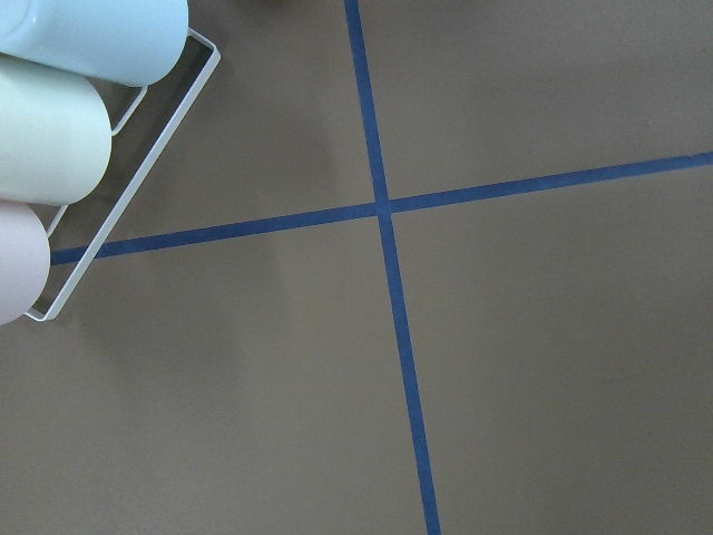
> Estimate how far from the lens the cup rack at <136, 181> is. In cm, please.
36.8
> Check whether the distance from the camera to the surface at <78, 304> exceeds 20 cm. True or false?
true
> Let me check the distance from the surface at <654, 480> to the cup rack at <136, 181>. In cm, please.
44.1
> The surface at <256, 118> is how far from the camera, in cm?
37.7
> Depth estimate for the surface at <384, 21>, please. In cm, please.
38.0
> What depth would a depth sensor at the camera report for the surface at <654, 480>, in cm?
38.9
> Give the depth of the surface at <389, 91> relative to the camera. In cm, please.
38.0
